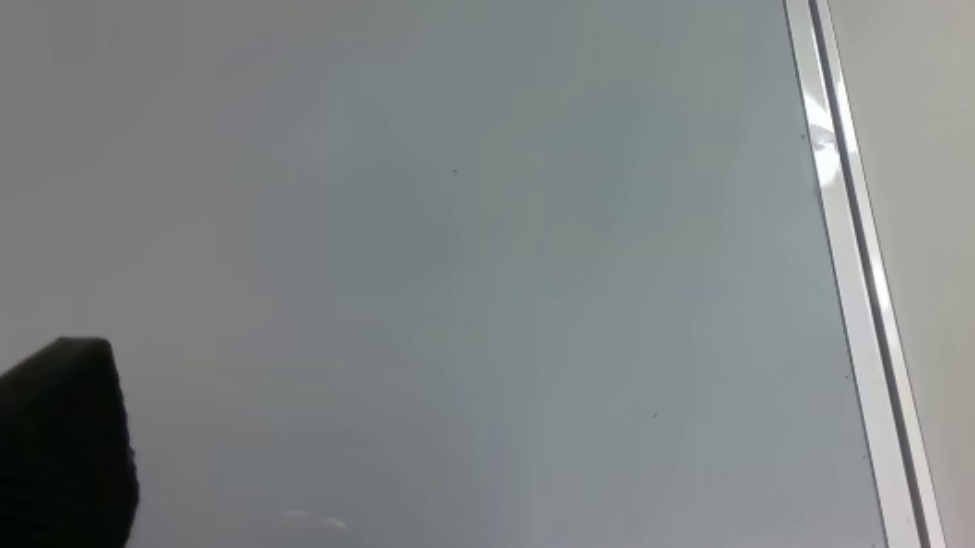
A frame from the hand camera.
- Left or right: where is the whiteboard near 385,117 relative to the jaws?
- left
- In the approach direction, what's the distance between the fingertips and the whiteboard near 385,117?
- ~29.1 cm
